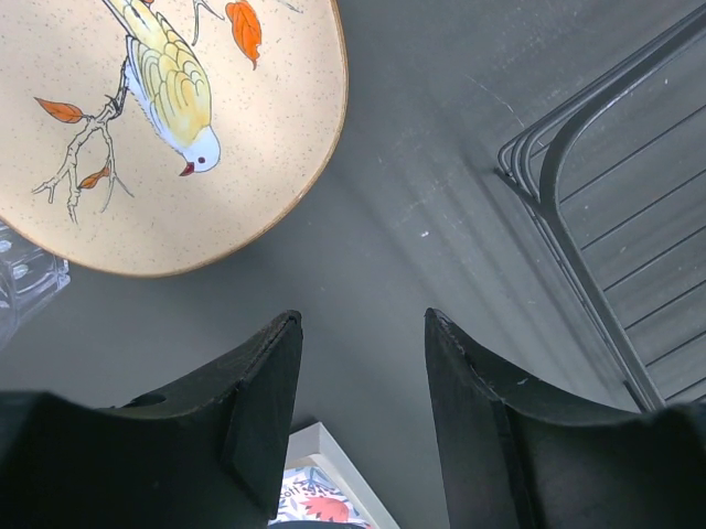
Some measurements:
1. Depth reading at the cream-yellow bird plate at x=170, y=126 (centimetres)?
Approximately 21.5cm.
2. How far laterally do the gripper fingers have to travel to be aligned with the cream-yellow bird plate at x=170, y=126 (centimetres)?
Should be 9.6cm left.
